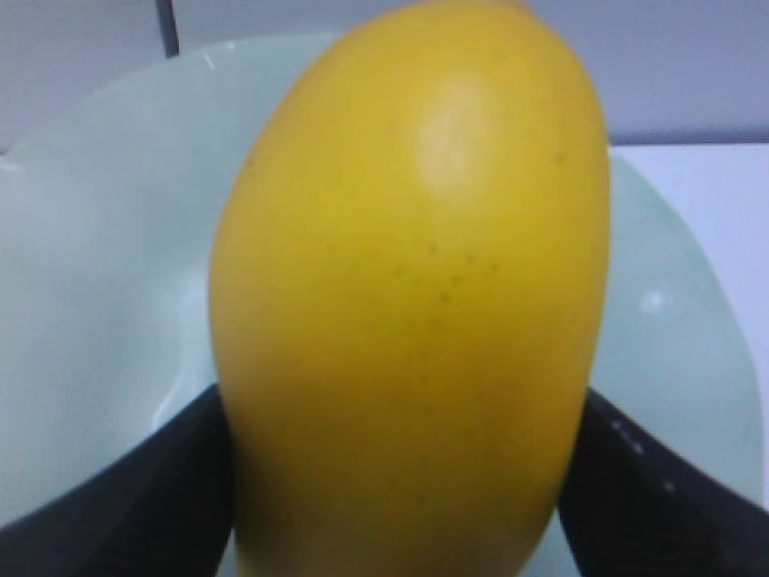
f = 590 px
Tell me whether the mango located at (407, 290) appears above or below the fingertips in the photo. Above
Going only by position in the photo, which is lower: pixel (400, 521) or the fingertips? Pixel (400, 521)
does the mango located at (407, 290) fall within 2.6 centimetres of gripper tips No
